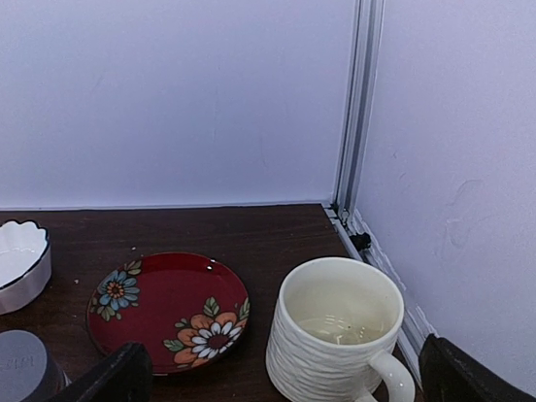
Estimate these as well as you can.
**Is the white bowl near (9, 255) within a radius of 70 centimetres around the gripper fingertips? Reply YES or NO.**
YES.

**How much space is there between your fingertips and the mug near (337, 321)? A rough figure will do. Don't use digits.**
Twenty centimetres.

